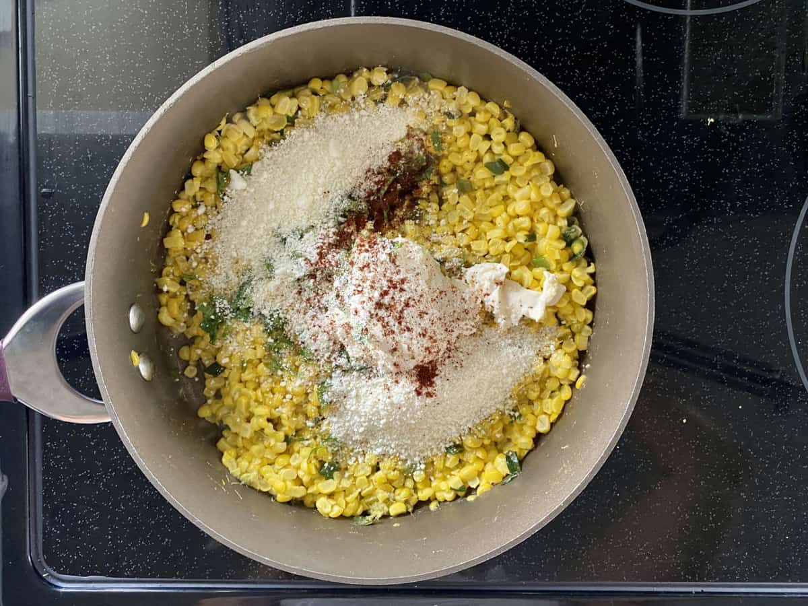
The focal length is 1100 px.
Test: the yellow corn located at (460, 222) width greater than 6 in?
Yes.
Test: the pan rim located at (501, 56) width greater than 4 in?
Yes.
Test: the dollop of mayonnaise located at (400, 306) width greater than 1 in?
Yes.
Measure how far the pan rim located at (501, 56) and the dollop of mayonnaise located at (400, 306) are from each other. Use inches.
About 5.3 in, straight-line.
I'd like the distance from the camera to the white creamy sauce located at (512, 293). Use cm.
It's 57.2 cm away.
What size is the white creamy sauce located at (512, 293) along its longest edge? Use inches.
Probably 1.9 in.
